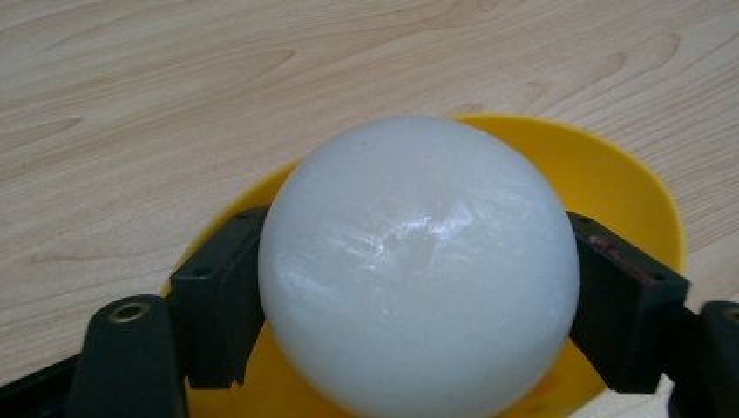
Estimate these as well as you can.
Point to the white ball, then give the depth in mm.
=> [417, 262], 68 millimeters
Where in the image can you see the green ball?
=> I'd need a view that shows the green ball, and this one doesn't.
